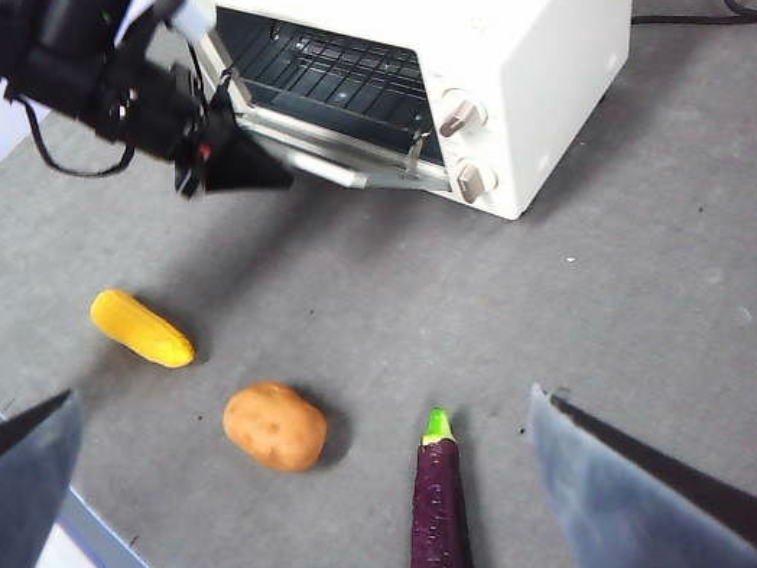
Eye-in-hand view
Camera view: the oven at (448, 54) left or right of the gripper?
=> Going by the photo, right.
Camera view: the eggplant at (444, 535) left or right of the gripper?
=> Going by the photo, right.
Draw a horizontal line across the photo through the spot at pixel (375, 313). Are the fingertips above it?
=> No.
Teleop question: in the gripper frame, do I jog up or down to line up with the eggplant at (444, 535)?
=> The gripper should go down.
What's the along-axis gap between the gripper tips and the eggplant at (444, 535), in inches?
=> Looks like 9.3in.
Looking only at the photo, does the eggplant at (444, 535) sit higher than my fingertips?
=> No.
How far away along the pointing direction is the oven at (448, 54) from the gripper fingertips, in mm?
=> Roughly 353mm ahead of the tips.
